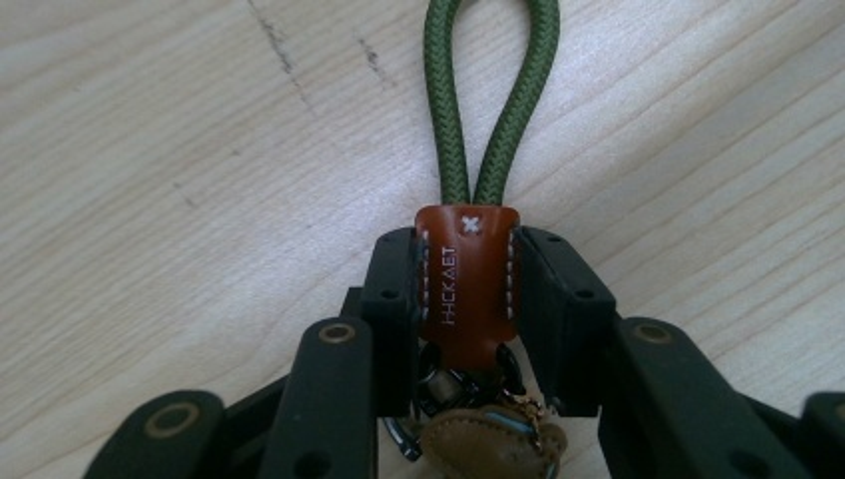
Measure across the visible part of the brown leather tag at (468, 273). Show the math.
Actual size ≈ 3.4 cm
Endpoints: (468, 204), (468, 370)
Size in the image = 370 − 204 = 166 px
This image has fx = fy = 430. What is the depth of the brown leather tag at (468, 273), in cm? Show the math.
Distance from the camera = focal length × actual size / size in the image = 430 × 3.4 / 166 = 8.8 cm
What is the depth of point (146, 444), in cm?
5.3
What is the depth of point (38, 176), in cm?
11.9
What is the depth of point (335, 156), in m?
0.115
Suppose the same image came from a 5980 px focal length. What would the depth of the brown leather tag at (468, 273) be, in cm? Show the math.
Distance from the camera = focal length × actual size / size in the image = 5980 × 3.4 / 166 = 122.5 cm
